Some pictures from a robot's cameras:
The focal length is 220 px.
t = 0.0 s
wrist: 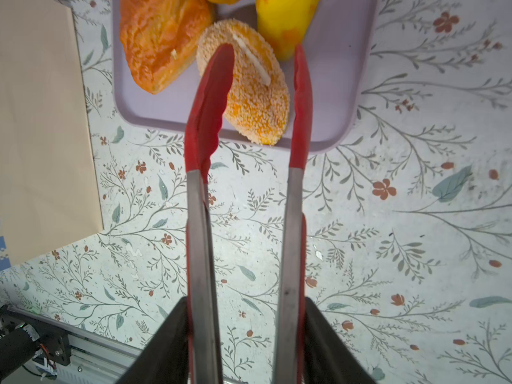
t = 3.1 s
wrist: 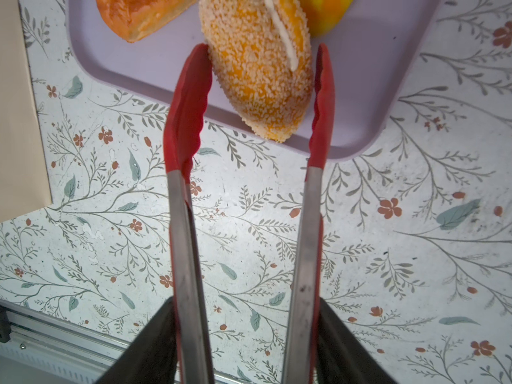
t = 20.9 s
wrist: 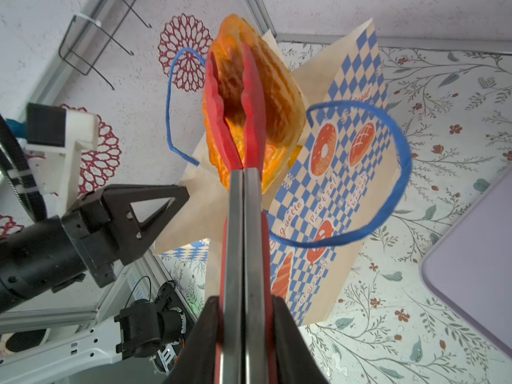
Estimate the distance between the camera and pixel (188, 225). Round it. ~9 inches.
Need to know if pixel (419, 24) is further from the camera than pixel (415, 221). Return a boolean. True
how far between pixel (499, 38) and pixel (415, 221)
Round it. ~14 inches.
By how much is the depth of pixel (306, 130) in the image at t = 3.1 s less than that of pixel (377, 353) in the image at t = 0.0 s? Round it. 2 inches.
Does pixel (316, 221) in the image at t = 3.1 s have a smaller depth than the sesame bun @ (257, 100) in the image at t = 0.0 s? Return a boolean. True
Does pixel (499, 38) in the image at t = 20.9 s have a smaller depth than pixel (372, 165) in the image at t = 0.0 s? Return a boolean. False
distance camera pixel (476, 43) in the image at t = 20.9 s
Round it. ~16 inches.
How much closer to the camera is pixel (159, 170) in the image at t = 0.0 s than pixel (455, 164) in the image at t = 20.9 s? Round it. 3 inches.
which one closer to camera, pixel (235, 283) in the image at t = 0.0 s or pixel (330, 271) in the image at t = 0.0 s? Pixel (330, 271) in the image at t = 0.0 s.
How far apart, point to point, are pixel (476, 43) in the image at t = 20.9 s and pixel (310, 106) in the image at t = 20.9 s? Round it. ~18 inches.
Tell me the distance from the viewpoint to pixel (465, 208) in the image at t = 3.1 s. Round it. ~7 inches.
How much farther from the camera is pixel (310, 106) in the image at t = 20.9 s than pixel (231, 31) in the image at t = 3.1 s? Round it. 2 inches.
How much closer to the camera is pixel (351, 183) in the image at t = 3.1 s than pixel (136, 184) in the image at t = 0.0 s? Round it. 4 inches.
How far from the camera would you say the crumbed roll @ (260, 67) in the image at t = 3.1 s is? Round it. ~5 inches.
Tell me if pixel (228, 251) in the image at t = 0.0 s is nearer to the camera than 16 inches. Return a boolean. True
